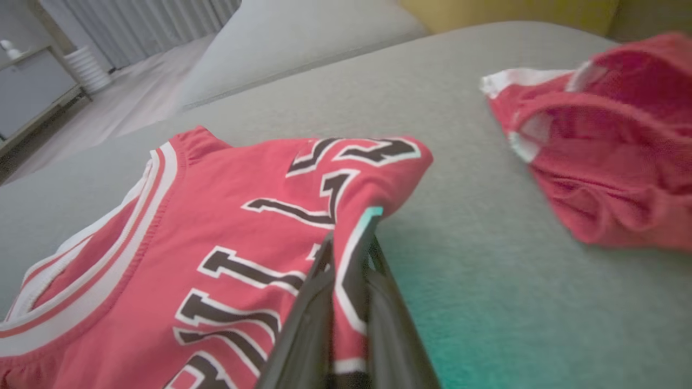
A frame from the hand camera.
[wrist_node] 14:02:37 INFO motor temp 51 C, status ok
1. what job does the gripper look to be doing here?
picking up or folding clothes
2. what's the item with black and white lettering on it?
a red sleeveless jersey
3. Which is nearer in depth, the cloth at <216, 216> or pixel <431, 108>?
The cloth at <216, 216>.
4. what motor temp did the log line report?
The log reported a motor temp of 51 C.
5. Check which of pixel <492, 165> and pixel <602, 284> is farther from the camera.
Pixel <492, 165>.
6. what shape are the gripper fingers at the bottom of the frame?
tapered, narrowing toward the tips
